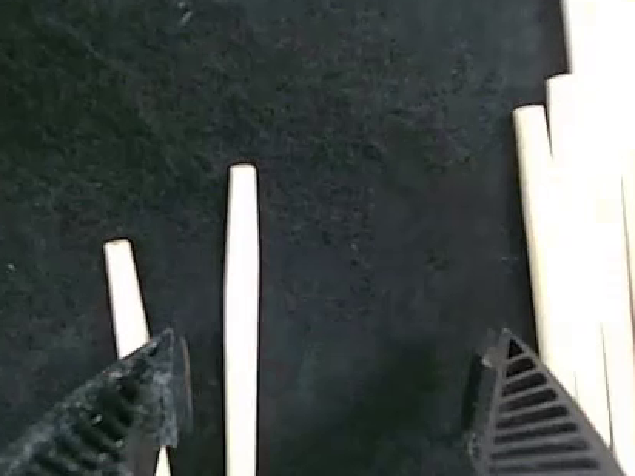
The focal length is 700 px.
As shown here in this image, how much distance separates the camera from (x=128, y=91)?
11.2cm

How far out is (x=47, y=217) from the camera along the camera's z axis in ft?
0.38

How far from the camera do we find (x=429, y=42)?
0.12 metres

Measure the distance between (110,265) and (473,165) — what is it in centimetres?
6.7

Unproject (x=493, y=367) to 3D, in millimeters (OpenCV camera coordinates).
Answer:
(28, 21, 115)

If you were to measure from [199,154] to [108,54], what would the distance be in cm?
2.2

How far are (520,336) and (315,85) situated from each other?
65mm

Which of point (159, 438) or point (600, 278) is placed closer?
point (159, 438)

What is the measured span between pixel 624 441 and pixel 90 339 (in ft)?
0.37

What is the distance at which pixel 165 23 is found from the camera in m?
0.11

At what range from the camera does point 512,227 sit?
0.441ft

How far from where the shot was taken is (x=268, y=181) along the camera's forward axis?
0.400 ft

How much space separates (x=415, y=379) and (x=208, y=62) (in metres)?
0.07

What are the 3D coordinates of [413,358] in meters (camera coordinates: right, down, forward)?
(0.019, 0.024, 0.139)

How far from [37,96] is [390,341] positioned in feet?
0.26

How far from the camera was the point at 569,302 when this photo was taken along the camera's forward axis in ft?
0.46

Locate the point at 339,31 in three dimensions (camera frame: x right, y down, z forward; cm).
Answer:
(0.4, -3.4, 11.7)

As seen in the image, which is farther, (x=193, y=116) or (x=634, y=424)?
(x=634, y=424)

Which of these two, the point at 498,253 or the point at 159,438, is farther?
the point at 498,253

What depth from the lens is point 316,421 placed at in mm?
139

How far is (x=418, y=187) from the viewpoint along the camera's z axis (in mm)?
128
